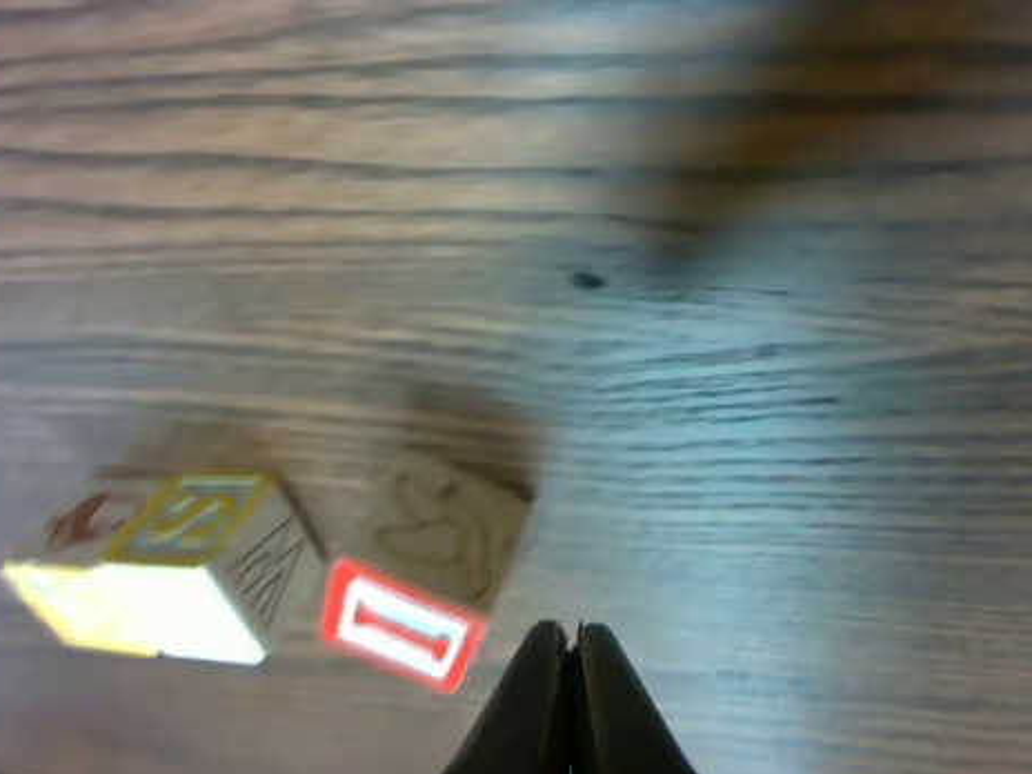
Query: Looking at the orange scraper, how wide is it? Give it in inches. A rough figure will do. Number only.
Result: Not in this picture.
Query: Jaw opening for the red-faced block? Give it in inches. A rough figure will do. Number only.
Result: 1
